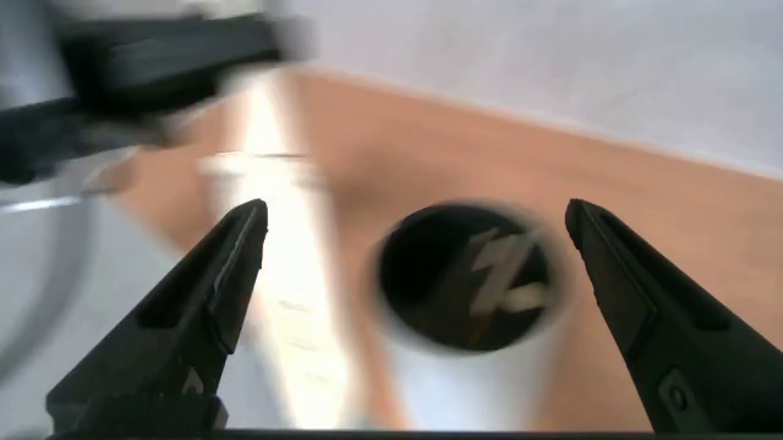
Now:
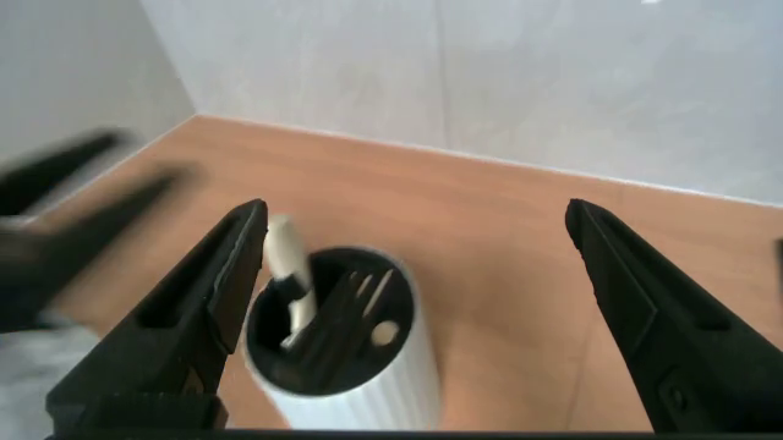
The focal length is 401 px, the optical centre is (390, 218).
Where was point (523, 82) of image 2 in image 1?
[659, 49]
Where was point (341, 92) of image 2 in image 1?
[441, 51]
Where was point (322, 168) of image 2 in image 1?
[411, 130]
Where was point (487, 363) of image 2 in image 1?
[590, 351]
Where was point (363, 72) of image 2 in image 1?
[470, 30]
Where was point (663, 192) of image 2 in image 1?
out of view
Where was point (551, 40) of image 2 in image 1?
out of view
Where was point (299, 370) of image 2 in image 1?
[423, 327]
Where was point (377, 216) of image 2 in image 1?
[469, 185]
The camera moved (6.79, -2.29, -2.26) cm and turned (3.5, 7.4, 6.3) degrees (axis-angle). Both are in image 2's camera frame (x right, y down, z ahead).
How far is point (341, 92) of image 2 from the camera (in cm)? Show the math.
Same point in image 1: (441, 51)
Lens distortion: small
Without the rotation = (441, 51) rotated by (-3.5, -7.4, -6.3) degrees = (372, 78)
Shift in x = 372 − 341 = 31 px
Pixels from centre = 372 − 390 = -18 px
Depth = (focal length × move right − pixels from centre × move ahead) ÷ shift = (401 × 6.79 − (-18) × (-2.26)) ÷ 31 = (2722.79 − 40.68) ÷ 31 = 2682.11 ÷ 31 = 86.5 cm
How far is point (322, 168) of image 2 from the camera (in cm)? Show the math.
Same point in image 1: (411, 130)
Lens distortion: small
Without the rotation = (411, 130) rotated by (-3.5, -7.4, -6.3) degrees = (351, 156)
Shift in x = 351 − 322 = 29 px
Pixels from centre = 351 − 390 = -39 px
Depth = (focal length × move right − pixels from centre × move ahead) ÷ shift = (401 × 6.79 − (-39) × (-2.26)) ÷ 29 = (2722.79 − 88.14) ÷ 29 = 2634.65 ÷ 29 = 90.9 cm
